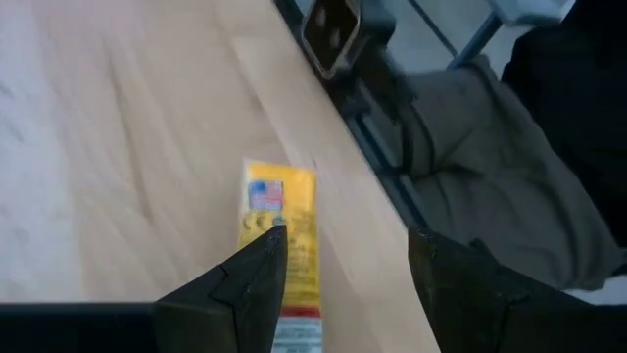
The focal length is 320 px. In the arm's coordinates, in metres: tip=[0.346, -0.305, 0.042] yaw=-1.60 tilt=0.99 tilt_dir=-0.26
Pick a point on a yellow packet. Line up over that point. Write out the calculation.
Yellow packet: at (300, 235)
Where the gripper would land: (321, 261)
Gap right in the picture ≈ -0.009 m
Gap up in the picture ≈ 0.010 m
Picture right, in the arm's axes = (cos(yaw), sin(yaw)) = (cos(-1.60), sin(-1.60)) = (-0.029, -1.000)
Picture up, in the arm's axes = (-sin(yaw), cos(yaw)) = (1.000, -0.029)
Move = gap right × picture right + gap up × picture up = -0.009 × (-0.029, -1.000) + 0.010 × (1.000, -0.029) = (0.010, 0.009) m
Goal = tip + move = (0.346, -0.305) + (0.010, 0.009) = (0.356, -0.296) m
Distance to move = √(0.010² + 0.009²) = 0.013 m
Lined up before moving (within 0.02 m)? 0.013 < 0.02, so yes
